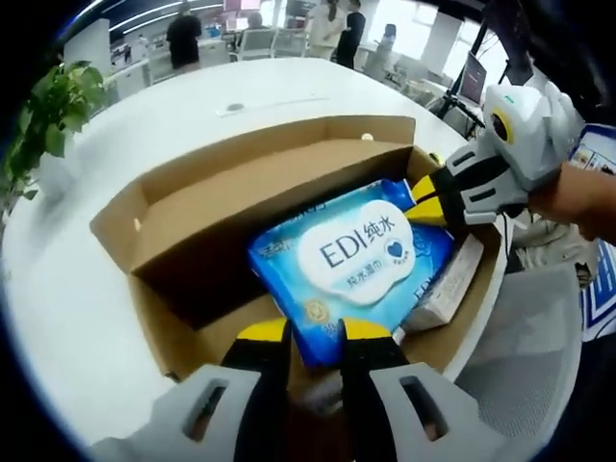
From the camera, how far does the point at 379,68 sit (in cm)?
323.6

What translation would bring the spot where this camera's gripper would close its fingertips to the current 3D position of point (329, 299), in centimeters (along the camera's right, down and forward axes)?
(1.2, -0.3, 0.8)

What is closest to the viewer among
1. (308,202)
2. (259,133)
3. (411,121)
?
(308,202)

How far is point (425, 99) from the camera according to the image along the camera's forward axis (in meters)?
1.782

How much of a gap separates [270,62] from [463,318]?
104.5 centimetres

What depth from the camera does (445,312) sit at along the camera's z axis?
126 millimetres

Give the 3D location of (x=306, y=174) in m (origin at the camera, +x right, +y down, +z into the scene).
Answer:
(-0.007, -0.042, 0.153)

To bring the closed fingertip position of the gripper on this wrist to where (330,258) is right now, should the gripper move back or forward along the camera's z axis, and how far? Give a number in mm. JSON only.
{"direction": "forward", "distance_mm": 21}

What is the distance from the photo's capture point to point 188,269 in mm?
115

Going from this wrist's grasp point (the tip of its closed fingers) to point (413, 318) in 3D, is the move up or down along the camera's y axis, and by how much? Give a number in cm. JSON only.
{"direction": "down", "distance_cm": 2.4}

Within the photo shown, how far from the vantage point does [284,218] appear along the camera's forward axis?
150 mm

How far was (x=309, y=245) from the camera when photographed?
147 millimetres

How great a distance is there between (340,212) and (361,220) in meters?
0.019

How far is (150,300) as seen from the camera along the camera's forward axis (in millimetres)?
85

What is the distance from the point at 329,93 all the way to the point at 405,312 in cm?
56.4

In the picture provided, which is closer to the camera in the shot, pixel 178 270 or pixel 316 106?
pixel 178 270

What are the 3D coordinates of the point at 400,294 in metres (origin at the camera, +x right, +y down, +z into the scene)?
(0.068, 0.051, 0.145)

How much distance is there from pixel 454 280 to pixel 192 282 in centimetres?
21.2

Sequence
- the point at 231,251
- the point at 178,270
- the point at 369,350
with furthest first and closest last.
1. the point at 231,251
2. the point at 178,270
3. the point at 369,350

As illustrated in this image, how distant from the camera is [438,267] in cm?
16.2

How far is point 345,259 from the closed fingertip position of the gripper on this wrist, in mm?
44

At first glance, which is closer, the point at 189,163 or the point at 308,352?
the point at 308,352

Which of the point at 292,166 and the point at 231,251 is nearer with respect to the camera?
the point at 231,251

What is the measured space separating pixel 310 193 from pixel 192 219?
0.087 meters

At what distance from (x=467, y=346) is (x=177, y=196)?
38.9cm

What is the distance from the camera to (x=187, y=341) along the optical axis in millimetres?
106

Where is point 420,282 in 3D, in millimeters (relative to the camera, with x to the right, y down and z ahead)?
(89, 45, 152)
